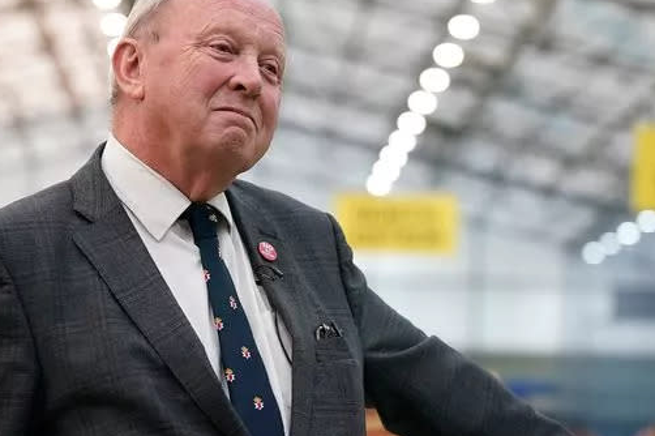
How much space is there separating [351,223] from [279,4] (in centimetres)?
459

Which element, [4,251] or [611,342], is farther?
[611,342]

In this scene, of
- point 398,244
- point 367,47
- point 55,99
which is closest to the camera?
point 398,244

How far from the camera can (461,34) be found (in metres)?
20.3

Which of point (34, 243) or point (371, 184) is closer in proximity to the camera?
point (34, 243)

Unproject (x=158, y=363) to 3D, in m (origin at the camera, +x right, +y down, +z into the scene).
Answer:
(-0.23, 0.20, 2.05)

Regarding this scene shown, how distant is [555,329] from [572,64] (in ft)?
44.4

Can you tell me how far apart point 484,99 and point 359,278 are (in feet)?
76.1

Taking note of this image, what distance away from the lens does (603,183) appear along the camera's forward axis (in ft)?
100

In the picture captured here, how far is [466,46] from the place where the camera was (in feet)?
72.3

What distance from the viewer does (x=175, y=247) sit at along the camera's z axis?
7.25 feet

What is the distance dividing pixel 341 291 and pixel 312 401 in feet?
0.96

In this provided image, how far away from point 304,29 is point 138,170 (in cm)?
2268

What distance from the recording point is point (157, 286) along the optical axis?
6.92 feet

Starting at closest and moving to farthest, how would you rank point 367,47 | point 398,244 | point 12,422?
1. point 12,422
2. point 398,244
3. point 367,47

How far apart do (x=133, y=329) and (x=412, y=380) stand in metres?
0.55

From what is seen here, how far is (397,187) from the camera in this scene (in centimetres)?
3330

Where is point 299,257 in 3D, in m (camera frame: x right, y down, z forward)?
(-0.04, 0.06, 2.40)

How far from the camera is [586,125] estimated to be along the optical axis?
25312 millimetres

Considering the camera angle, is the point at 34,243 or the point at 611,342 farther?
the point at 611,342

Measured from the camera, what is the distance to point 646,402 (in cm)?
3325

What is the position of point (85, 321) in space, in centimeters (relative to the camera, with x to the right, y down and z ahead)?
(-33, 14, 206)

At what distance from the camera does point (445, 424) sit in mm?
2424
